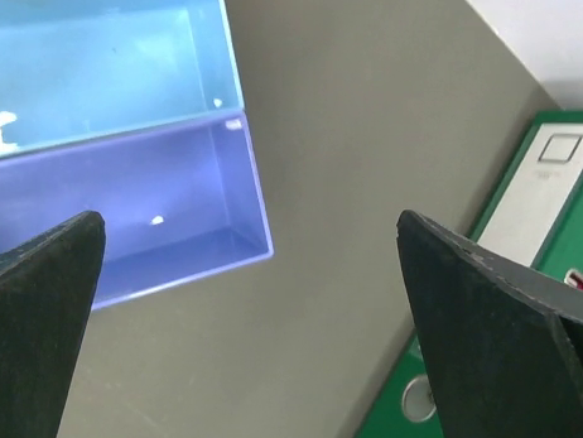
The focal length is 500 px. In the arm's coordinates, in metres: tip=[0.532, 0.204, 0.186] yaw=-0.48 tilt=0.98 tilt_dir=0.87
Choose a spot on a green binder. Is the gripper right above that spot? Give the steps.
Green binder: at (555, 207)
Going straight down, the gripper lands at: (168, 205)
Gap right in the image ≈ 0.237 m
Gap up in the image ≈ 0.000 m
Image right, in the arm's axes = (cos(yaw), sin(yaw)) = (cos(-0.48), sin(-0.48)) = (0.887, -0.462)
Image up, in the arm's axes = (-sin(yaw), cos(yaw)) = (0.462, 0.887)
Move = gap right · image right + gap up · image up = 0.237 · (0.887, -0.462) + 0.000 · (0.462, 0.887) = (0.210, -0.109) m
New position = tip + move = (0.532, 0.204) + (0.210, -0.109) = (0.742, 0.095) m
Distance to move = √(0.210² + (-0.109)²) = 0.237 m
Lined up (within 0.02 m)? 0.237 ≥ 0.02, so no
